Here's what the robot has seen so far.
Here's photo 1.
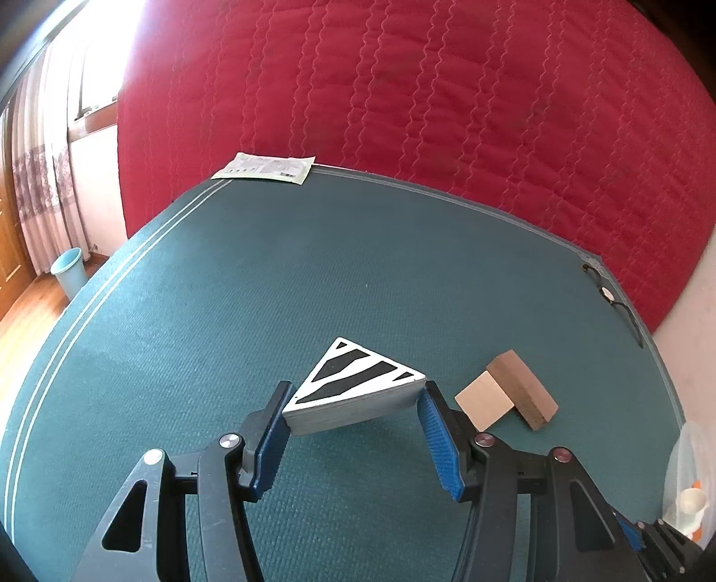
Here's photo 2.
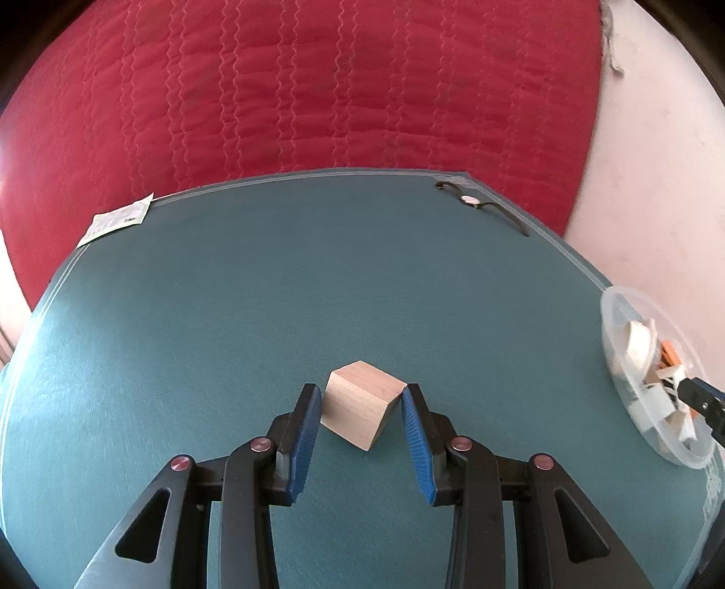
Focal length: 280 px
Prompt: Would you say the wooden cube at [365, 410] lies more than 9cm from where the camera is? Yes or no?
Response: Yes.

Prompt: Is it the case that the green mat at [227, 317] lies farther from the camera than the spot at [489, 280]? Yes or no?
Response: No.

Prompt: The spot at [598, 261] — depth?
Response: 66.4cm.

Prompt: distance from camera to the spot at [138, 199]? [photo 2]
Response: Somewhere near 36.6cm.

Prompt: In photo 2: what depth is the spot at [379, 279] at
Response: Approximately 23.3cm.

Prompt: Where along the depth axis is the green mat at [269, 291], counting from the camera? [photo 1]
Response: 20.3cm.

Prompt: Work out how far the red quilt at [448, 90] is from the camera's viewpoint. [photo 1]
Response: Approximately 32.1cm.

